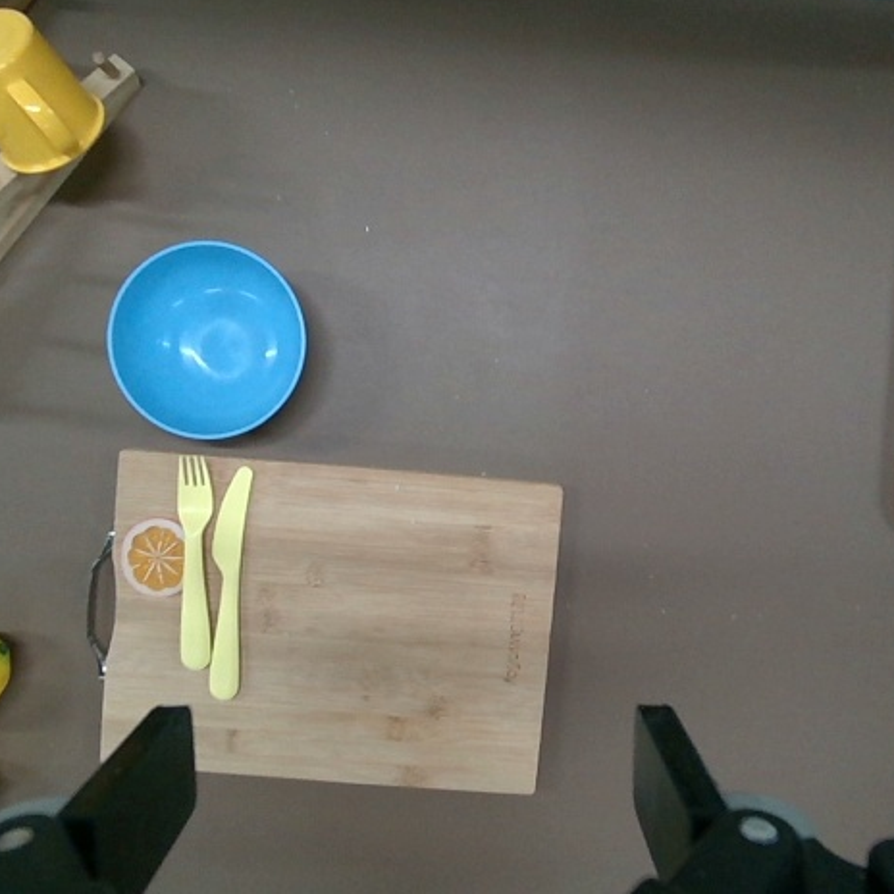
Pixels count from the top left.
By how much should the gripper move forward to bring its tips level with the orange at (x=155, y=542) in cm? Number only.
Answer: 38
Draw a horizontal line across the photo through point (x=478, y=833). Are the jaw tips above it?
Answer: yes
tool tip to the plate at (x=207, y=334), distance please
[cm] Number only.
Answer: 45
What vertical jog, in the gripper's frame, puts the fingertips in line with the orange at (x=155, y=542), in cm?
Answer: down by 5
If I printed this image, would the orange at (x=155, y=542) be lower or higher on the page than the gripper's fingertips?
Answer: higher
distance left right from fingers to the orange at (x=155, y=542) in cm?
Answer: left by 22
